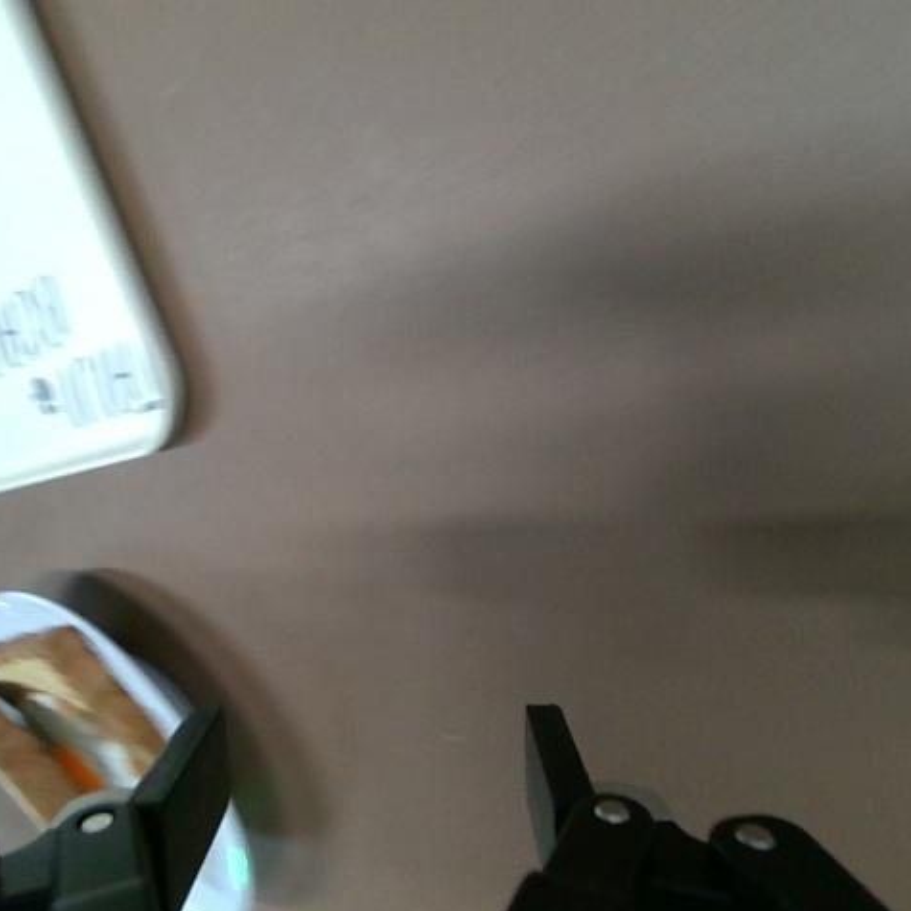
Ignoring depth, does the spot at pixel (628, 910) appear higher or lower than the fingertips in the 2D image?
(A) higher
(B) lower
(B) lower
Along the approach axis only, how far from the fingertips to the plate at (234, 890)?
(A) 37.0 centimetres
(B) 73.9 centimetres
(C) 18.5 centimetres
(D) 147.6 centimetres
(C) 18.5 centimetres
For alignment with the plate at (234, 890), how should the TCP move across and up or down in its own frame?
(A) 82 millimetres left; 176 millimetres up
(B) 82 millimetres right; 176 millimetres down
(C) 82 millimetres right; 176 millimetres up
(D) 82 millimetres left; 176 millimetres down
(D) 82 millimetres left; 176 millimetres down
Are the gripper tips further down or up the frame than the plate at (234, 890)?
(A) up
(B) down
(A) up
